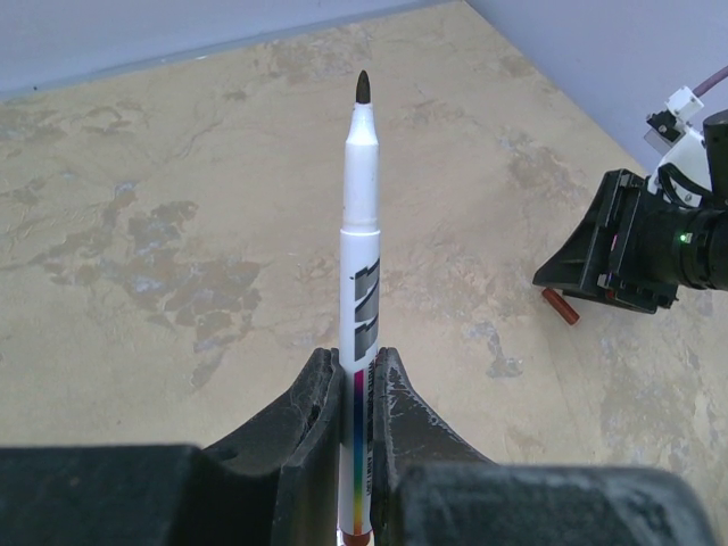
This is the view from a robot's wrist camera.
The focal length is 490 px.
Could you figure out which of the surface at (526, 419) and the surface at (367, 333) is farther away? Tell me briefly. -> The surface at (526, 419), by depth.
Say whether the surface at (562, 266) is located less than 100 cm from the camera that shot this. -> yes
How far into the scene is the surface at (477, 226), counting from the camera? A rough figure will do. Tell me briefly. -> Close to 50 cm.
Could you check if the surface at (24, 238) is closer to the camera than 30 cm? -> no
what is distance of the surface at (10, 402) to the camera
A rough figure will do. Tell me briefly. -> Estimated at 34 cm.
